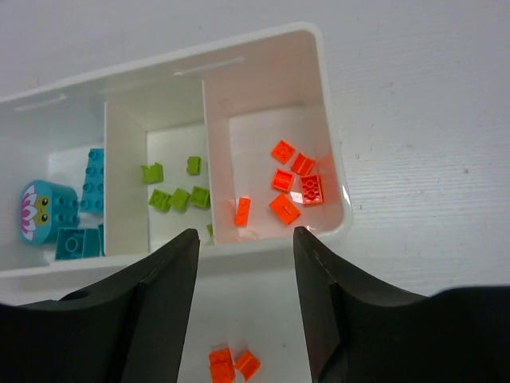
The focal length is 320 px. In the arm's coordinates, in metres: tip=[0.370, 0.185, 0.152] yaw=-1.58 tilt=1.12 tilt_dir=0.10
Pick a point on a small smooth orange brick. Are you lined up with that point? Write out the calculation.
Small smooth orange brick: at (243, 207)
Where the gripper would land if it went straight down: (261, 240)
Offset right in the picture ≈ -0.034 m
Offset up in the picture ≈ 0.038 m
Picture right, in the arm's axes = (cos(yaw), sin(yaw)) = (cos(-1.58), sin(-1.58)) = (-0.009, -1.000)
Picture up, in the arm's axes = (-sin(yaw), cos(yaw)) = (1.000, -0.009)
Move = offset right * picture right + offset up * picture up = -0.034 * (-0.009, -1.000) + 0.038 * (1.000, -0.009) = (0.038, 0.034) m
Target = tip + move = (0.370, 0.185) + (0.038, 0.034) = (0.408, 0.219) m
Distance to move = sqrt(0.038^2 + 0.034^2) = 0.051 m
Lined up (within 0.02 m)? 0.051 >= 0.02, so no
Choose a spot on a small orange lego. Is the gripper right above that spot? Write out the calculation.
Small orange lego: at (304, 163)
Where the gripper would land if it went straight down: (261, 240)
Offset right in the picture ≈ 0.020 m
Offset up in the picture ≈ 0.073 m
Picture right, in the arm's axes = (cos(yaw), sin(yaw)) = (cos(-1.58), sin(-1.58)) = (-0.009, -1.000)
Picture up, in the arm's axes = (-sin(yaw), cos(yaw)) = (1.000, -0.009)
Move = offset right * picture right + offset up * picture up = 0.020 * (-0.009, -1.000) + 0.073 * (1.000, -0.009) = (0.073, -0.021) m
Target = tip + move = (0.370, 0.185) + (0.073, -0.021) = (0.443, 0.164) m
Distance to move = sqrt(0.073^2 + (-0.021)^2) = 0.076 m
Lined up (within 0.02 m)? 0.076 >= 0.02, so no
